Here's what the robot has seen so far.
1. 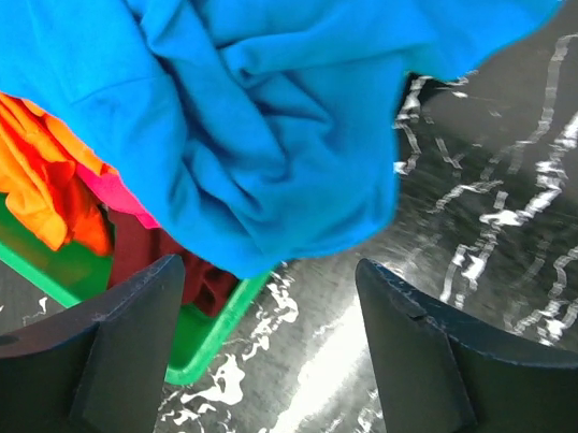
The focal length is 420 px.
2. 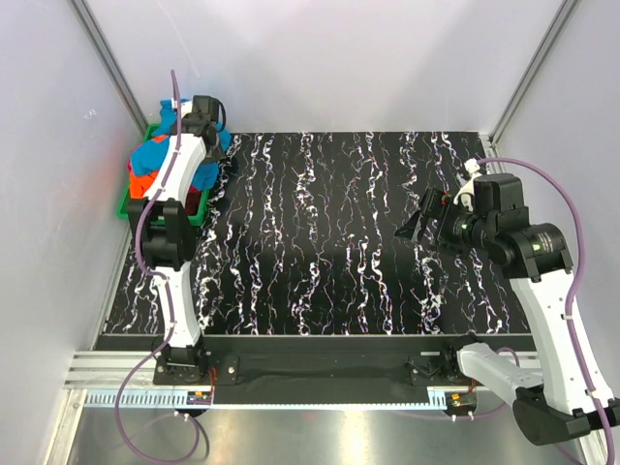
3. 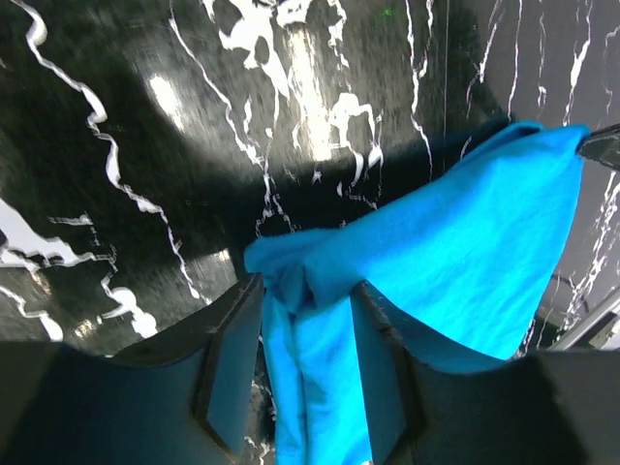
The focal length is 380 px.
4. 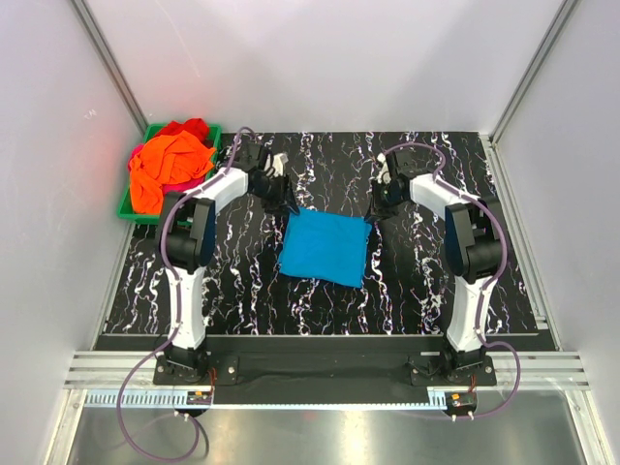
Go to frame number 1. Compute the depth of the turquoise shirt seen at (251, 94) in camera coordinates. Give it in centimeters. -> 15.5 centimetres
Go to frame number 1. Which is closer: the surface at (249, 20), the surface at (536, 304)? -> the surface at (249, 20)
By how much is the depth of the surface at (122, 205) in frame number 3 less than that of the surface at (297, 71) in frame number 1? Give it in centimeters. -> 2.6 centimetres
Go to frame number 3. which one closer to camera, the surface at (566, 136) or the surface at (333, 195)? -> the surface at (333, 195)
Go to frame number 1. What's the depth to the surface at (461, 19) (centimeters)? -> 18.5 centimetres
